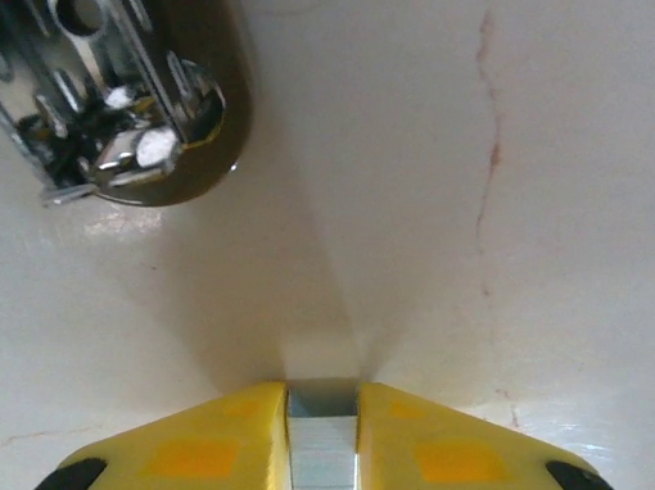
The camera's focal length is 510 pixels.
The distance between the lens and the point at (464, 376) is 0.090 m.
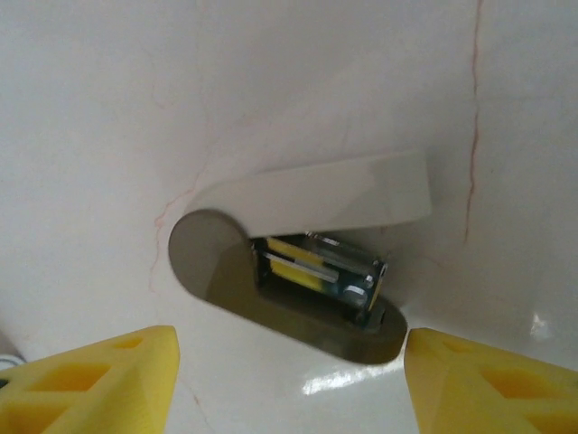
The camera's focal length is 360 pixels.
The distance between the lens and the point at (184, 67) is 0.113 m.
